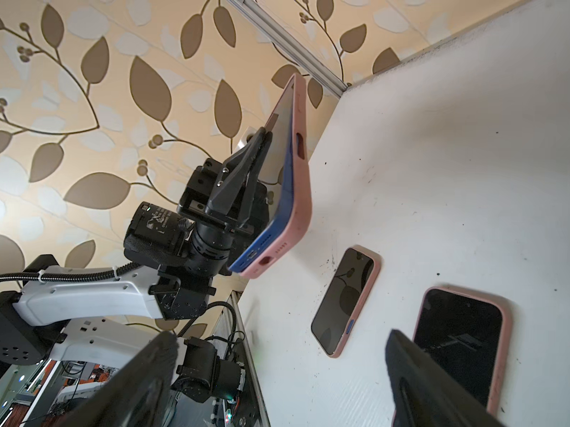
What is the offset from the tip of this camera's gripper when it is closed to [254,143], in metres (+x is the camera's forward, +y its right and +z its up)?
(0.110, -0.023, 0.106)

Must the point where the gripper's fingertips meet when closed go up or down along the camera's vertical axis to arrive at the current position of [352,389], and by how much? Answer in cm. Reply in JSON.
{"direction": "down", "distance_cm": 16.0}

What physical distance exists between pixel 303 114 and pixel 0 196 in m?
0.818

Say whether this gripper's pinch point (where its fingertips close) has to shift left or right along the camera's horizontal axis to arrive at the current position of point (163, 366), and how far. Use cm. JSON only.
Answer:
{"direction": "left", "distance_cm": 4.0}

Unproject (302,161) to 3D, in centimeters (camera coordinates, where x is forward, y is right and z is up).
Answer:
(12.9, 0.9, 2.6)

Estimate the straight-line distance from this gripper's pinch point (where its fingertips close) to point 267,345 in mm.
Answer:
463

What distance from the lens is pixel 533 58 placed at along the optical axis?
0.962ft

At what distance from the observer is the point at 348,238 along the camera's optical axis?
1.428 ft

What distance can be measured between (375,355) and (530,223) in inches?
8.21

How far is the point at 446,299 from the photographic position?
25.4 centimetres

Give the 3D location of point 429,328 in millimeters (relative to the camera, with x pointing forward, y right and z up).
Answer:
(257, 150, -112)

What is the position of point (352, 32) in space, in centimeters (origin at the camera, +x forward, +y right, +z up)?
(57.6, 16.3, 41.4)

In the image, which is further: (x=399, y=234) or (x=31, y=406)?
(x=31, y=406)

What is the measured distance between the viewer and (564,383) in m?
0.177

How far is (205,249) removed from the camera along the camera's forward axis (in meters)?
0.274

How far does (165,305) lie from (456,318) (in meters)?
0.333

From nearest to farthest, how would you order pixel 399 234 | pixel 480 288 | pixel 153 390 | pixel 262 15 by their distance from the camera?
pixel 153 390 → pixel 480 288 → pixel 399 234 → pixel 262 15

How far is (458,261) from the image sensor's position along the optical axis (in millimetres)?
269

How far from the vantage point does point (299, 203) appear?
11.1 centimetres

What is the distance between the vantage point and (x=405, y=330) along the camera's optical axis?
0.935ft

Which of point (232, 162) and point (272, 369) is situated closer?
point (232, 162)

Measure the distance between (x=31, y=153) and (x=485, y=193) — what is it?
2.981 feet

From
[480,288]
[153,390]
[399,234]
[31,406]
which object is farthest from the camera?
[31,406]

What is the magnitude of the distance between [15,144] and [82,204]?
18.4 centimetres

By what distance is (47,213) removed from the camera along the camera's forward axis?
0.605 meters

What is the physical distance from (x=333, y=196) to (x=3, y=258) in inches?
32.76

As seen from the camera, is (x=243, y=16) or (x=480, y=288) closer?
(x=480, y=288)
